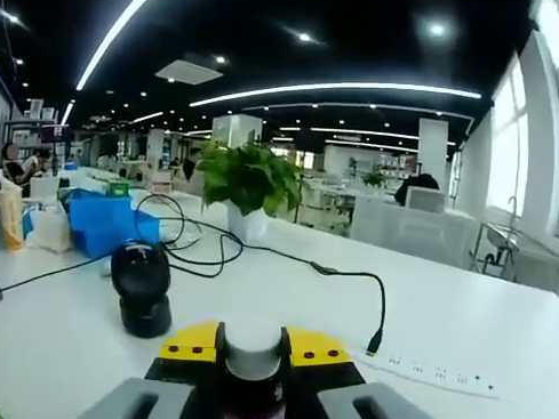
Input: Could you estimate how far the surface at (348, 322) is from the camera? In inches, please. No need to be exact.
Output: Roughly 15 in
Input: is the surface at (205, 89) more distant from the lens than the surface at (81, 355)
Answer yes or no.
Output: Yes
Input: The surface at (354, 324) is less than 30 in from camera, true? Answer yes or no.
Output: Yes
Input: The surface at (367, 126) further away than the surface at (246, 182)? Answer yes or no.
Output: Yes
Input: Looking at this photo, what's the depth of the surface at (337, 139)? In inches, please. No need to be exact.
Output: Roughly 202 in
Input: I need the actual distance from the surface at (337, 139) to the surface at (81, 355), not the on-screen one. In inches, please. No need to be exact.
Output: Roughly 215 in
